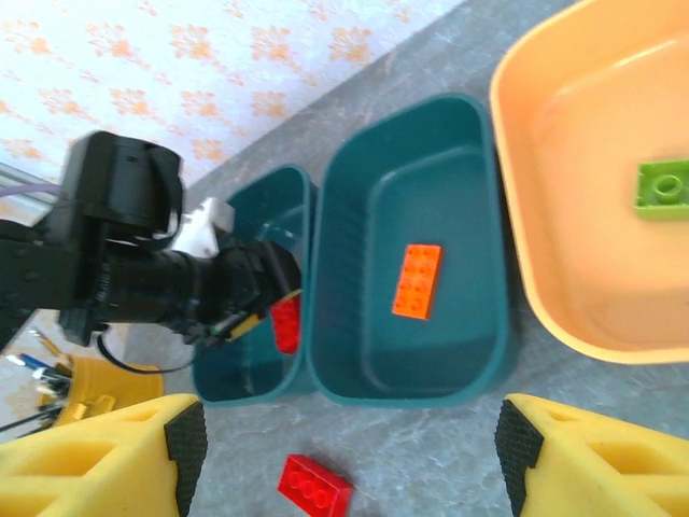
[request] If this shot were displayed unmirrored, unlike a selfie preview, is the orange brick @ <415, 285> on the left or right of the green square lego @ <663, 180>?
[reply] Left
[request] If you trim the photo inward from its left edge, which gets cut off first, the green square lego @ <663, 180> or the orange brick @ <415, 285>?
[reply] The orange brick
